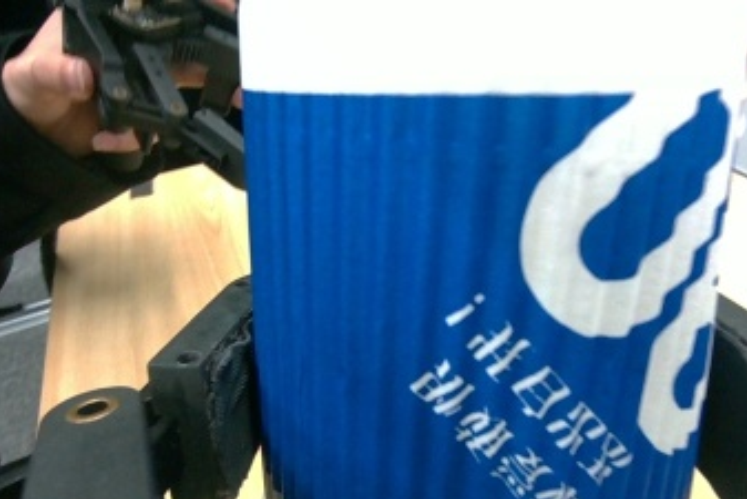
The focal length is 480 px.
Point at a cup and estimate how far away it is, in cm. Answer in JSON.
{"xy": [482, 289], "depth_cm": 5.0}
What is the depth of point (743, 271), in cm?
36.2
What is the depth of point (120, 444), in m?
0.055
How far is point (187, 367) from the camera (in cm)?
6.4
